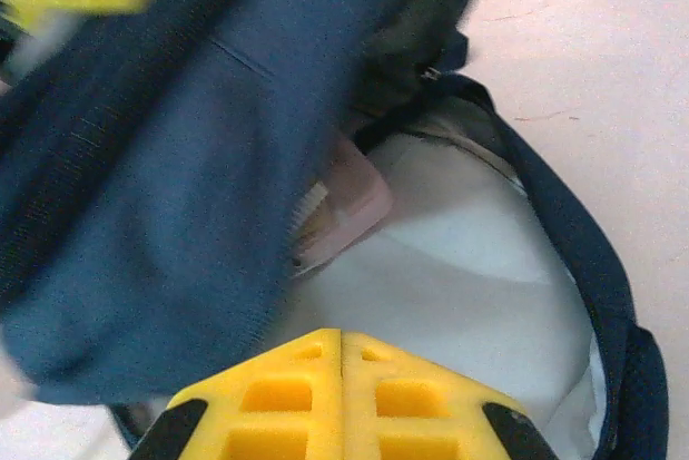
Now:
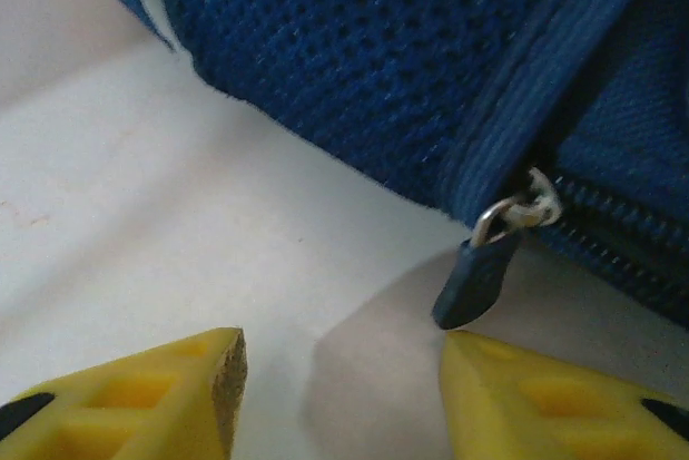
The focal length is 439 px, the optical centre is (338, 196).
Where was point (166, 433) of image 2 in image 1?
on the gripper
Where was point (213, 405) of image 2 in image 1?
on the gripper
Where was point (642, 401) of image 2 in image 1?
on the gripper
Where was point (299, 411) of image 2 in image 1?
out of view
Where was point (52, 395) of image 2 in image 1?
on the gripper
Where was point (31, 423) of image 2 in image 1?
on the gripper
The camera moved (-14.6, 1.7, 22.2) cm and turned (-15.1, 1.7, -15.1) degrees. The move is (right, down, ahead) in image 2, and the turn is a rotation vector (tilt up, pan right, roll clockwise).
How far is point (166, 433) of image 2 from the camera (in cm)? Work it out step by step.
Same point in image 1: it moves with the camera, so can't triangulate
Depth ≈ 5.7 cm
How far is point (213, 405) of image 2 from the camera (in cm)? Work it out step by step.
Same point in image 1: it moves with the camera, so can't triangulate
Depth ≈ 7.5 cm
